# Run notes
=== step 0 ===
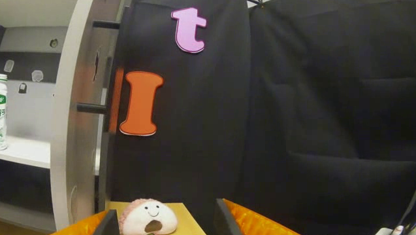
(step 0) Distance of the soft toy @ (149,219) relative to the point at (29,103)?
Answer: ~24.7 inches
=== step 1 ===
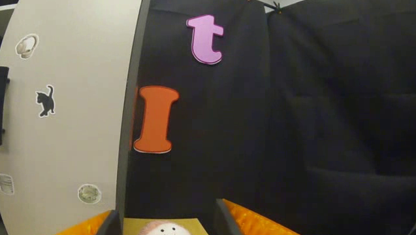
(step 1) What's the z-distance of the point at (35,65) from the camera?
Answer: ~10.2 inches
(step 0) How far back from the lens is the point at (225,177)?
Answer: ~42.0 inches
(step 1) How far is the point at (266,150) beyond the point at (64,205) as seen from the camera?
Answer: ~30.3 inches
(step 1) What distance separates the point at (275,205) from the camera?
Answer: ~37.5 inches
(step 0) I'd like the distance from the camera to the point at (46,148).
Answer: ~17.3 inches
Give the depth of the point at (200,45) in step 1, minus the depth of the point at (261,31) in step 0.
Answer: -7.1 inches
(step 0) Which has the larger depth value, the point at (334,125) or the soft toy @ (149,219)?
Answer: the point at (334,125)
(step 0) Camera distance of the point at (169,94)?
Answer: ~36.5 inches
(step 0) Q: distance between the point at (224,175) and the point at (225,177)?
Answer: ~0.8 inches
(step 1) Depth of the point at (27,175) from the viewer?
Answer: ~10.1 inches
